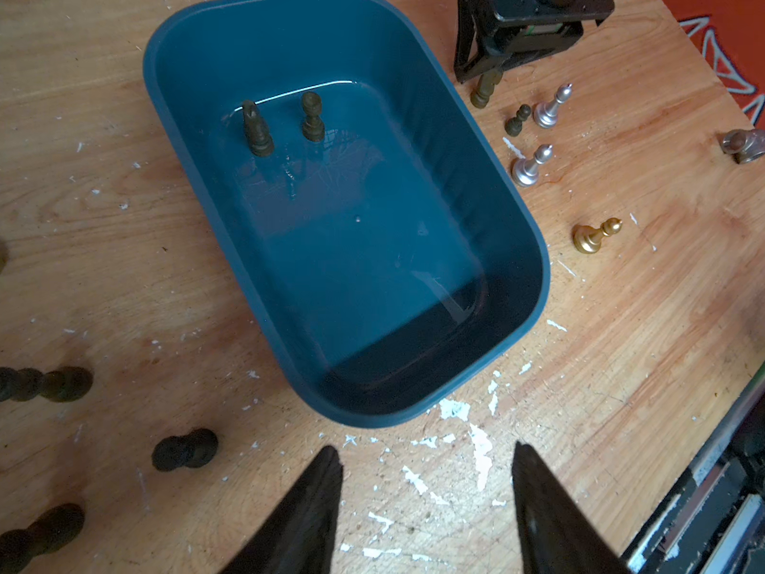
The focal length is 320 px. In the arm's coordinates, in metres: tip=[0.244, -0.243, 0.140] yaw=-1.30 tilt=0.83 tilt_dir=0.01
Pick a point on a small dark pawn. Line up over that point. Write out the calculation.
Small dark pawn: at (517, 120)
Spot straight below the gripper: (370, 425)
Offset right in the picture ≈ 0.118 m
Offset up in the picture ≈ 0.238 m
Picture right, in the arm's axes = (cos(yaw), sin(yaw)) = (cos(-1.30), sin(-1.30)) = (0.267, -0.964)
Picture up, in the arm's axes = (-sin(yaw), cos(yaw)) = (0.964, 0.267)
Move = offset right · picture right + offset up · picture up = 0.118 · (0.267, -0.964) + 0.238 · (0.964, 0.267) = (0.261, -0.050) m
Target = tip + move = (0.244, -0.243) + (0.261, -0.050) = (0.505, -0.293) m
Distance to move = √(0.261² + (-0.050)²) = 0.266 m
Lined up before moving (within 0.02 m)? 0.266 ≥ 0.02, so no
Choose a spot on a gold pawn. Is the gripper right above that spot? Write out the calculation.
Gold pawn: at (596, 235)
Spot straight below the gripper: (370, 425)
Offset right in the picture ≈ 0.184 m
Offset up in the picture ≈ 0.139 m
Picture right, in the arm's axes = (cos(yaw), sin(yaw)) = (cos(-1.30), sin(-1.30)) = (0.267, -0.964)
Picture up, in the arm's axes = (-sin(yaw), cos(yaw)) = (0.964, 0.267)
Move = offset right · picture right + offset up · picture up = 0.184 · (0.267, -0.964) + 0.139 · (0.964, 0.267) = (0.183, -0.140) m
Target = tip + move = (0.244, -0.243) + (0.183, -0.140) = (0.427, -0.383) m
Distance to move = √(0.183² + (-0.140)²) = 0.230 m
Lined up (within 0.02 m)? 0.230 ≥ 0.02, so no
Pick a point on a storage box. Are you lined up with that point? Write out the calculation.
Storage box: at (499, 209)
Spot straight below the gripper: (370, 425)
Offset right in the picture ≈ 0.073 m
Offset up in the picture ≈ 0.127 m
Picture right, in the arm's axes = (cos(yaw), sin(yaw)) = (cos(-1.30), sin(-1.30)) = (0.267, -0.964)
Picture up, in the arm's axes = (-sin(yaw), cos(yaw)) = (0.964, 0.267)
Move = offset right · picture right + offset up · picture up = 0.073 · (0.267, -0.964) + 0.127 · (0.964, 0.267) = (0.142, -0.036) m
Target = tip + move = (0.244, -0.243) + (0.142, -0.036) = (0.386, -0.279) m
Distance to move = √(0.142² + (-0.036)²) = 0.146 m
Lined up (within 0.02 m)? 0.146 ≥ 0.02, so no
